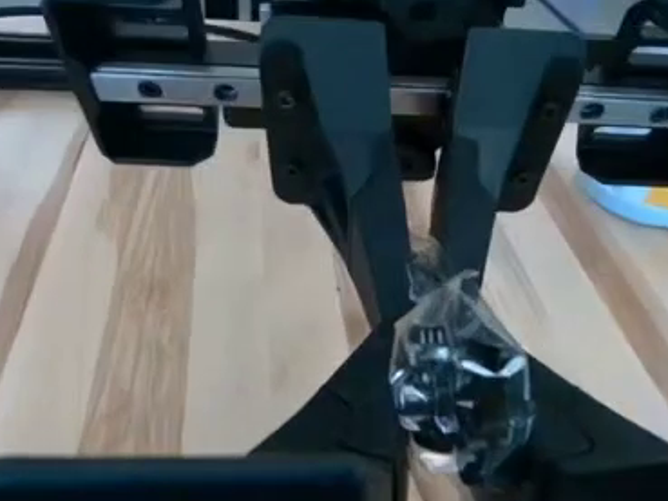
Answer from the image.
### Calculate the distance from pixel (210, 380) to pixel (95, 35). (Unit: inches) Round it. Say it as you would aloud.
Eight inches

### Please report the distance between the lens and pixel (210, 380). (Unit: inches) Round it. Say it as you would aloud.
Thirteen inches

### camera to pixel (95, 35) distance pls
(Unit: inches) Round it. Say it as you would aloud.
Six inches

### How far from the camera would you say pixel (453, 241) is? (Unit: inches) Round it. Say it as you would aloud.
Five inches

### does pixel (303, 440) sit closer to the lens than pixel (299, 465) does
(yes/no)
No

